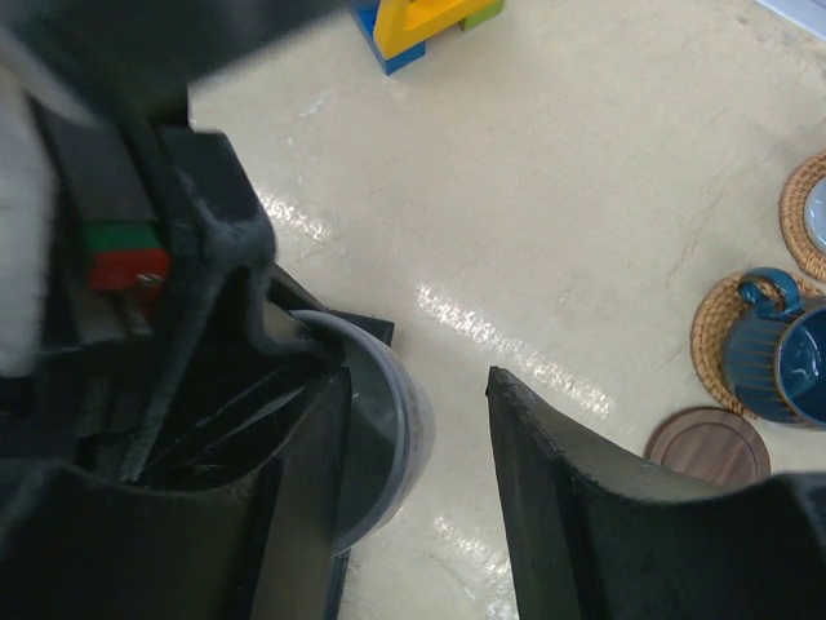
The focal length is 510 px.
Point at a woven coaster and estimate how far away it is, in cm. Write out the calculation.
Location: (807, 258)
Opposite edges: (802, 163), (802, 270)
Span in the image = 270 − 163 = 107 px
Real span ≈ 7.7 cm
Distance from the camera = focal length × real span ÷ span in the image = 510 × 7.7 ÷ 107 = 36.7 cm
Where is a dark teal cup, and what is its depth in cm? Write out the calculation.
Location: (776, 348)
Opposite edges: (774, 269), (774, 420)
Span in the image = 420 − 269 = 151 px
Real span ≈ 9.3 cm
Distance from the camera = focal length × real span ÷ span in the image = 510 × 9.3 ÷ 151 = 31.4 cm
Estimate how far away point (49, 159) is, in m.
0.053
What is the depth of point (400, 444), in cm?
13.4
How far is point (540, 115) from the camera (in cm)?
36.2
